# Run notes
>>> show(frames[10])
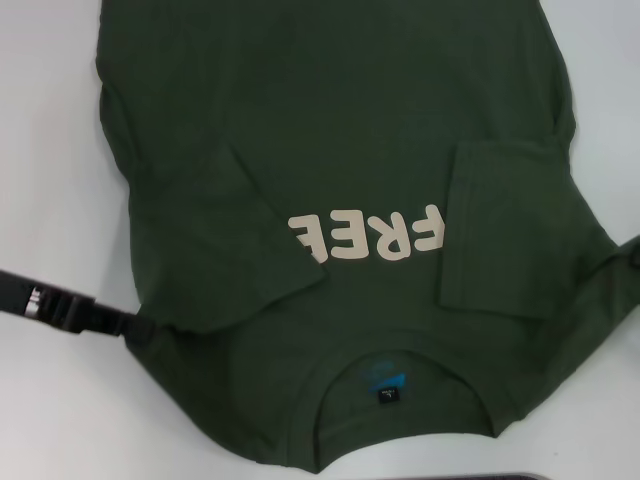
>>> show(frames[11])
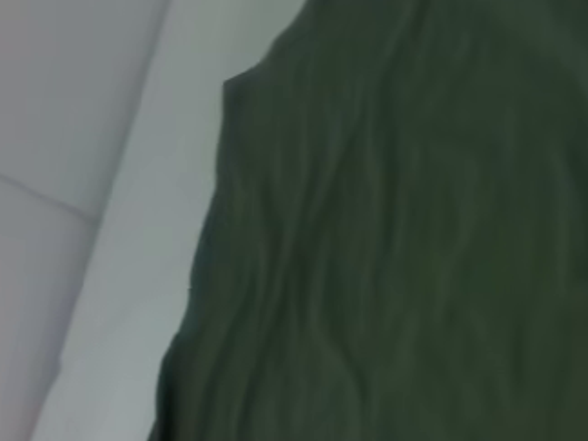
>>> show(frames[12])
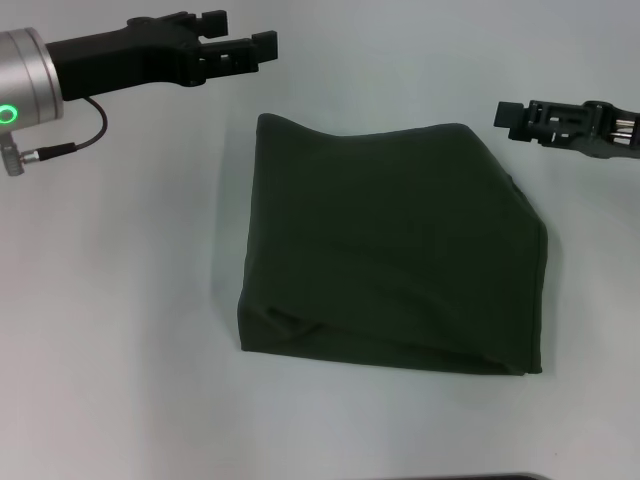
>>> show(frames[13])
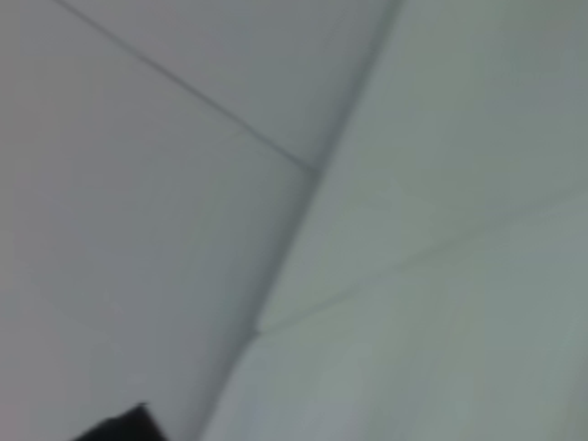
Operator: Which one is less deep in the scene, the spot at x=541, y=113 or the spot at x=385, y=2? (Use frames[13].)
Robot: spot at x=541, y=113
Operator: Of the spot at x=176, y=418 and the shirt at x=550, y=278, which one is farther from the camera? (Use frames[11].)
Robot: spot at x=176, y=418
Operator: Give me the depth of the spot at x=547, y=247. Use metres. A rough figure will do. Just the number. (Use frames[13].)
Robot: 0.58
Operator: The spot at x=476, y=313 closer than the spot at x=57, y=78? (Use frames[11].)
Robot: yes
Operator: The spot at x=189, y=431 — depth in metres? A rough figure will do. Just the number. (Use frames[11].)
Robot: 0.64
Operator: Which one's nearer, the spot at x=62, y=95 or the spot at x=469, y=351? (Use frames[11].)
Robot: spot at x=469, y=351
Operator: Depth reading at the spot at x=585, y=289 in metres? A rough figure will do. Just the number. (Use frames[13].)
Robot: 0.53
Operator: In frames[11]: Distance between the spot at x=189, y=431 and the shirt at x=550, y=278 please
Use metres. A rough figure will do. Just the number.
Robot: 0.32
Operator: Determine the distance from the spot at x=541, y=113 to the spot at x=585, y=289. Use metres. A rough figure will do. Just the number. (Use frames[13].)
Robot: 0.19
